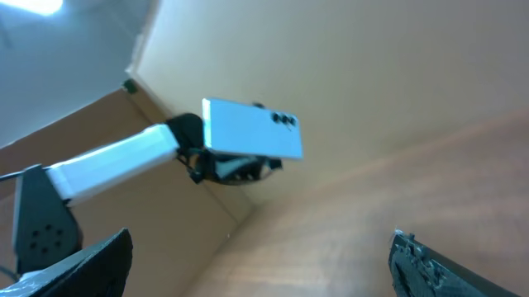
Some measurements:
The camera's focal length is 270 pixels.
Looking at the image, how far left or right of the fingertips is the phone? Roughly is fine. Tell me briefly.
About 18mm left, I think.

